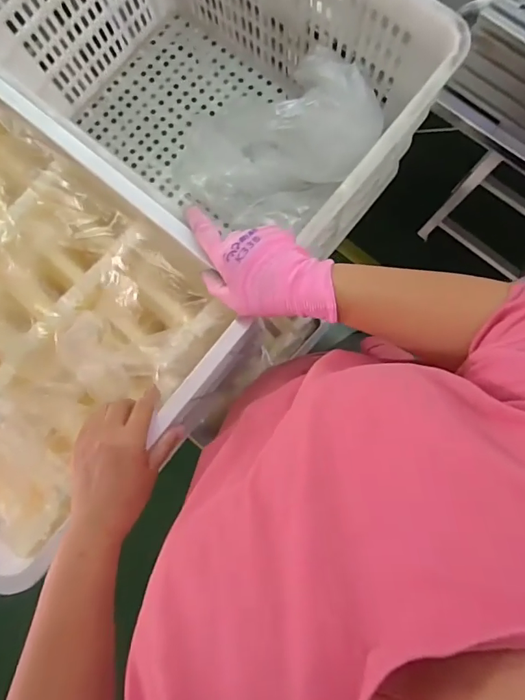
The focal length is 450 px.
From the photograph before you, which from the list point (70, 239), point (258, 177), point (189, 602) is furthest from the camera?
point (258, 177)

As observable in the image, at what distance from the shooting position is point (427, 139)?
46.04 inches

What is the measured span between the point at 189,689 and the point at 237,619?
0.035 metres

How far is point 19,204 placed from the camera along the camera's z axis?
0.486 metres

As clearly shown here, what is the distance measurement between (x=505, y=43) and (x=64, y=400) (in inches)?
24.56

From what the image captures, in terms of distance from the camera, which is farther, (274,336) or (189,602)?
(274,336)

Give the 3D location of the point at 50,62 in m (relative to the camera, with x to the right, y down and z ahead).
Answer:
(-0.334, -0.455, 0.654)

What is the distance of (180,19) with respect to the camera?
771mm

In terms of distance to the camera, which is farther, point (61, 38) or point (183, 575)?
point (61, 38)

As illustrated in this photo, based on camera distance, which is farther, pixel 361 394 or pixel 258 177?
pixel 258 177

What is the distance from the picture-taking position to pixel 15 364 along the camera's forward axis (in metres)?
0.480

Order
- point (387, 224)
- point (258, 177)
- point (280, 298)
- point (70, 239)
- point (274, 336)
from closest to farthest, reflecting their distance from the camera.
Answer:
point (280, 298), point (70, 239), point (258, 177), point (274, 336), point (387, 224)

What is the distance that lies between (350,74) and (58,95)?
0.485 meters

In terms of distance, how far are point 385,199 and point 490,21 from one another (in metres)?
0.876

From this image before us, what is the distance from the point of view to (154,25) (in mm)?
758

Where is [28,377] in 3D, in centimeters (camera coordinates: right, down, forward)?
(-24.5, 2.5, 48.1)

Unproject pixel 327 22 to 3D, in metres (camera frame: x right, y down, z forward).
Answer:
(0.088, -0.446, 0.560)

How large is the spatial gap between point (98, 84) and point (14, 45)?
186 millimetres

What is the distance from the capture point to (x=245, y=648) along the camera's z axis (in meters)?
0.243

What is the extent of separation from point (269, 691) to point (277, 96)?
2.664 ft

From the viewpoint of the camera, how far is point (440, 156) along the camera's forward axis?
1.178m

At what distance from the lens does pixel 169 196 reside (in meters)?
0.756

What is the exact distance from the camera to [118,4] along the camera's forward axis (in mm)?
673
